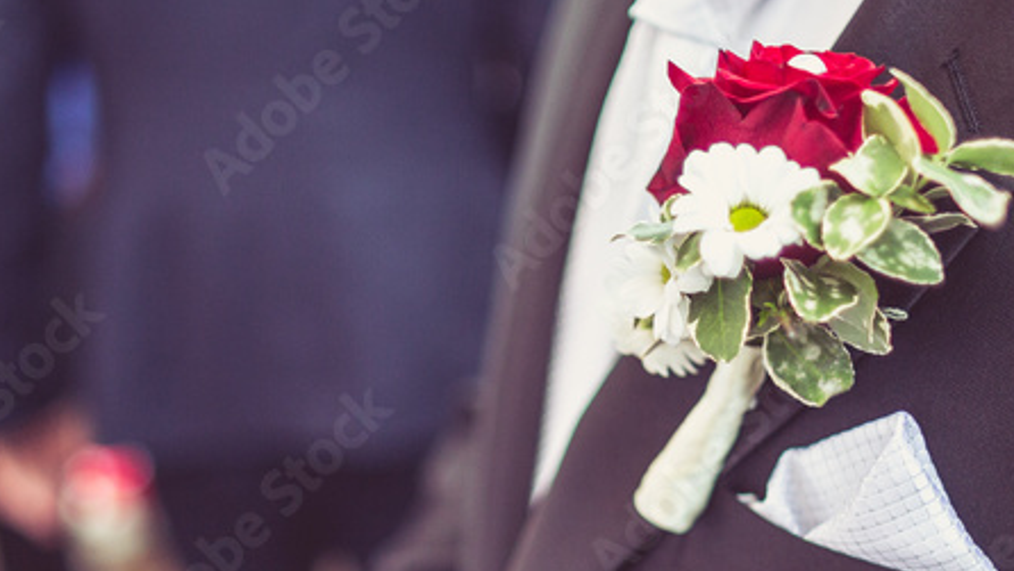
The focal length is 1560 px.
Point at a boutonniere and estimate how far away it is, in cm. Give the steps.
Location: (790, 240)
Opposite edges: (635, 508), (903, 76)
Size in pixels = √((903 − 635)² + (508 − 76)²) = 508 px
Physical size ≈ 13.8 cm
Distance = focal length × physical size ÷ size in pixels = 1560 × 13.8 ÷ 508 = 42.4 cm
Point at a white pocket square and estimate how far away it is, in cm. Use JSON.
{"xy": [878, 506], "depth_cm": 44.4}
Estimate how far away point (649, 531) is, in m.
0.49
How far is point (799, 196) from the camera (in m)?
0.41
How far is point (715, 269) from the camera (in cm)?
41.8
